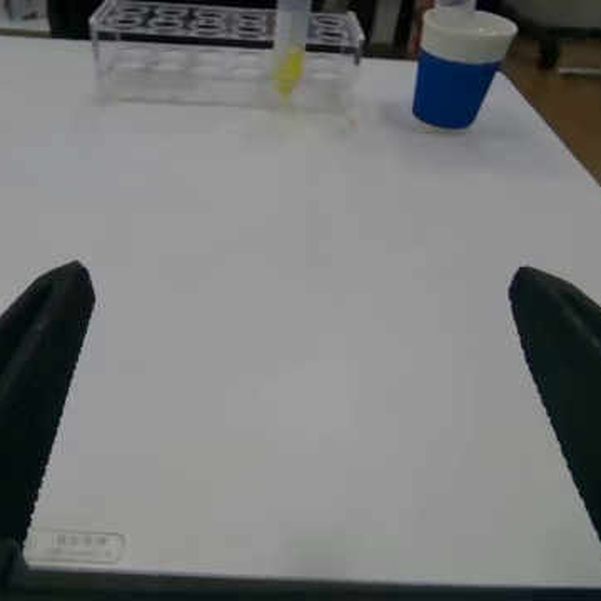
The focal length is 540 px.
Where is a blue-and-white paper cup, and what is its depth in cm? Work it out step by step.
Pixel: (468, 39)
Opposite edges: (419, 64), (494, 73)
Apparent size = sqrt((494 - 419)^2 + (73 - 64)^2) = 76 px
Physical size ≈ 6.2 cm
Depth = focal length * physical size / apparent size = 540 * 6.2 / 76 = 44.1 cm
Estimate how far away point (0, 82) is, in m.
0.531
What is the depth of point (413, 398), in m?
0.275
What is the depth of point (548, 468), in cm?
24.9
